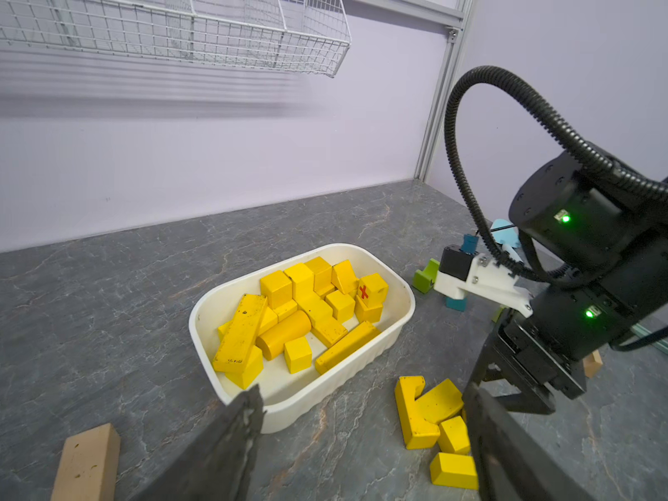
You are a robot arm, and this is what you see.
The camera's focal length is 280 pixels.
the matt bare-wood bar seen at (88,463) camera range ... 23.6 centimetres.
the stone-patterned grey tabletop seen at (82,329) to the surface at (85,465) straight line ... 18.0 centimetres.
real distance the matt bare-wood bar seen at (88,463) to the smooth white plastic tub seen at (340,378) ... 20.7 centimetres.
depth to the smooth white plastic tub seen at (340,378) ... 29.4 centimetres.
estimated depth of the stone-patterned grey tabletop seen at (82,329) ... 36.3 centimetres.
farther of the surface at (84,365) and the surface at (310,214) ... The surface at (310,214).
